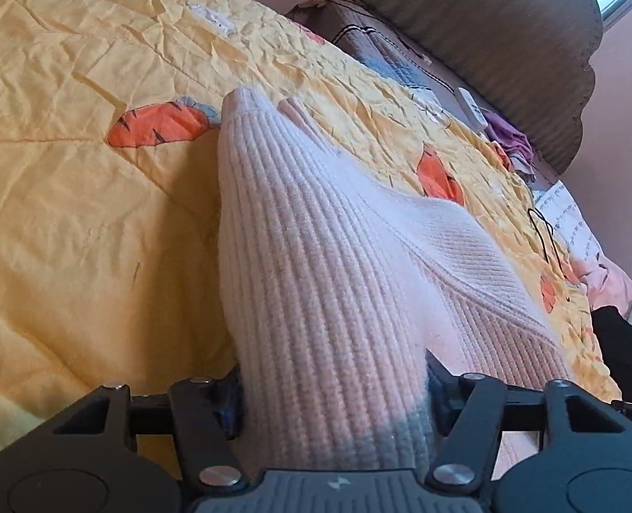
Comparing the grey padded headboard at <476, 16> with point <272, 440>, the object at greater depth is the grey padded headboard at <476, 16>.
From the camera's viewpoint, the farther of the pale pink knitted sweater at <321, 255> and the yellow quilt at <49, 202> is the yellow quilt.
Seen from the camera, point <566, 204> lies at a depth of 1085 millimeters.
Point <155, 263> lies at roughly 189 millimeters from the camera.
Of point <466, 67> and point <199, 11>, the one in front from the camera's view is point <199, 11>.
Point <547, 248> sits 673 millimeters from the camera.
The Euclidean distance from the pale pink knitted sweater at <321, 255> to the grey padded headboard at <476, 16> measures 1580 millimeters.
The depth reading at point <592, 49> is 1367 millimeters.
